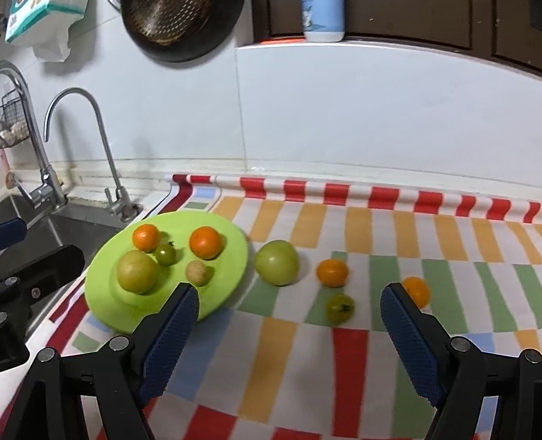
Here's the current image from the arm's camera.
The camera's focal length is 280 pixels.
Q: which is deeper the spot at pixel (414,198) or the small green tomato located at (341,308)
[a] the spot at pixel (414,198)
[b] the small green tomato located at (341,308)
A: a
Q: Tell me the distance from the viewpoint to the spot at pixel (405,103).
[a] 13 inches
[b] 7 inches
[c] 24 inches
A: a
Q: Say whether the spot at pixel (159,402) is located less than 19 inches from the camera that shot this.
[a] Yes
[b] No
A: a
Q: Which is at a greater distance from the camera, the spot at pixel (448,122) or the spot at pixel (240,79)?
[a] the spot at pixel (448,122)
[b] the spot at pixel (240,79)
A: b
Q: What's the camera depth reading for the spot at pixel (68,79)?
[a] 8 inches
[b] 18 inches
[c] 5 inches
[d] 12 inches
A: b
